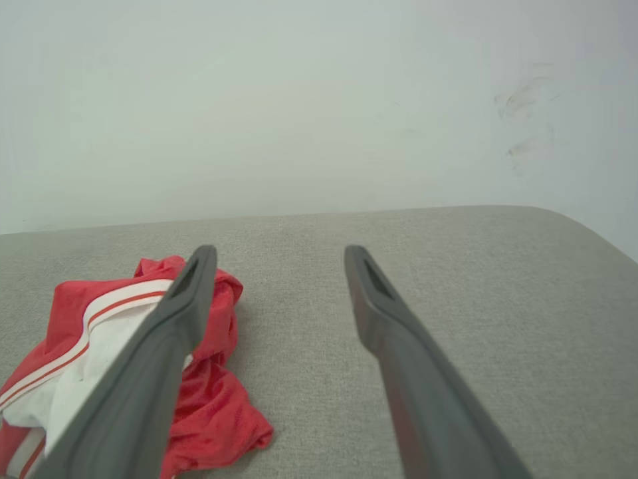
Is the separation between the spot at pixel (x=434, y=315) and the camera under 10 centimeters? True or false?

false

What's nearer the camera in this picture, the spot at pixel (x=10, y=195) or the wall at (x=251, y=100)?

the wall at (x=251, y=100)

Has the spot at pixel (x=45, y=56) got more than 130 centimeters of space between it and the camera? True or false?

false

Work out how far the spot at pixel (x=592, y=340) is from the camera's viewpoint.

28.6 centimeters

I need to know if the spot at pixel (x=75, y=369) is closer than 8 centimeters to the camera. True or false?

false

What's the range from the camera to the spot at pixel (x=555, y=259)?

38.4 centimeters

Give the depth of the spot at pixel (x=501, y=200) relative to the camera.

69.9 centimeters

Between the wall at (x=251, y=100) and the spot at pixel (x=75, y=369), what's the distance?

53.6 centimeters

